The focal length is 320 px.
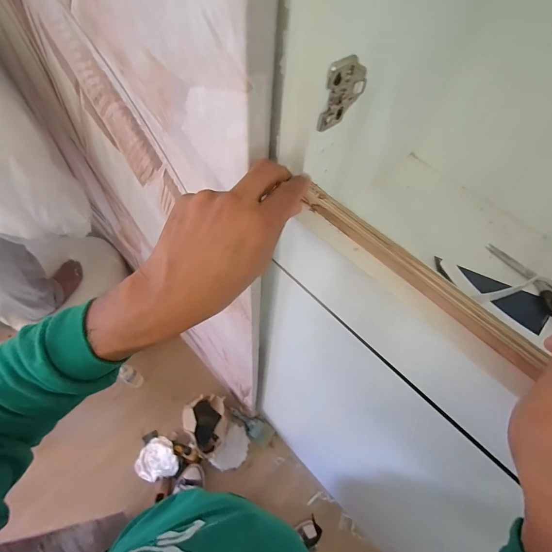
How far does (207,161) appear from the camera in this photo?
32.1 cm

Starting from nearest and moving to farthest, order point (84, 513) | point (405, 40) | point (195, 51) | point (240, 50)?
1. point (240, 50)
2. point (195, 51)
3. point (405, 40)
4. point (84, 513)

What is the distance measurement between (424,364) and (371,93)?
0.268 meters

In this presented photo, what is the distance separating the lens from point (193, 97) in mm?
269

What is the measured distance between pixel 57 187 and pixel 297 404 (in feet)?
3.879

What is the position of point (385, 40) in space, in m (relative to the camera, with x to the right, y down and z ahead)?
(0.089, -0.192, 0.259)

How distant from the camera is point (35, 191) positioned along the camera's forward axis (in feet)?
1.727

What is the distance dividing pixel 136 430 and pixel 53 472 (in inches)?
12.42

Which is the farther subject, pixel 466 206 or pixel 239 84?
pixel 466 206

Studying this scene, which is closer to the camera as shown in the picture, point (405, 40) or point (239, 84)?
point (239, 84)

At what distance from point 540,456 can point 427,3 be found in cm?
34.1

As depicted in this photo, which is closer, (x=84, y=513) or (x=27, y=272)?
(x=27, y=272)

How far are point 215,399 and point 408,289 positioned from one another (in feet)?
3.837

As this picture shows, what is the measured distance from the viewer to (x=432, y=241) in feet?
1.412

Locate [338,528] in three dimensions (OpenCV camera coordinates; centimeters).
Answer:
(23.4, 94.9, 119.6)

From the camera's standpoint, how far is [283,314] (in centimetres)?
138.1

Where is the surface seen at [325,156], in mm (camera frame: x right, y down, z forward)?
(49, -118, 317)

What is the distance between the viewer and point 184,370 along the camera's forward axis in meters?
1.452

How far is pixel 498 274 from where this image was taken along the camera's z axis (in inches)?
14.91

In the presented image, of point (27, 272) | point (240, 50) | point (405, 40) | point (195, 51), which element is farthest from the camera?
point (27, 272)

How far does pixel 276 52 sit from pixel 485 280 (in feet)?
1.079

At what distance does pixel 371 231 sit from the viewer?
0.987 ft

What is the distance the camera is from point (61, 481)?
4.121 feet
